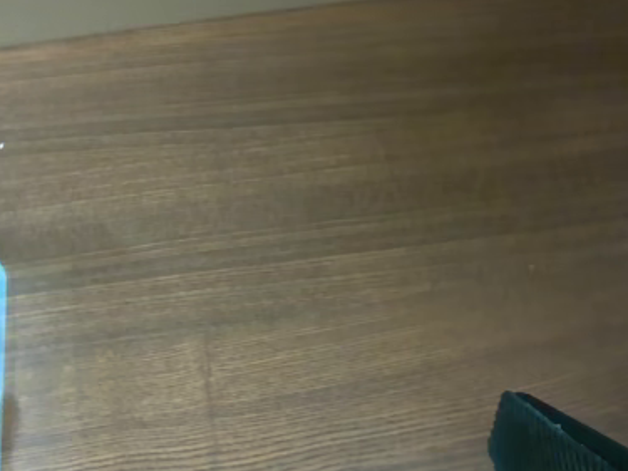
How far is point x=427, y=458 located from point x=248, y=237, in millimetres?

About 185 millimetres apart.

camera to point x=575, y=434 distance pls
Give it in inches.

Point x=575, y=434 sits about 3.2 inches away.

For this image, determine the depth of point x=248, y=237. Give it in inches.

It's about 15.7 inches away.

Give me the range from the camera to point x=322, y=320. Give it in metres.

It's about 0.381 metres away.

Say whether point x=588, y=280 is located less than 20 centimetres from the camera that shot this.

No

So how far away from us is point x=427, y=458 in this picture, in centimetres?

Somewhere near 35.5 centimetres.

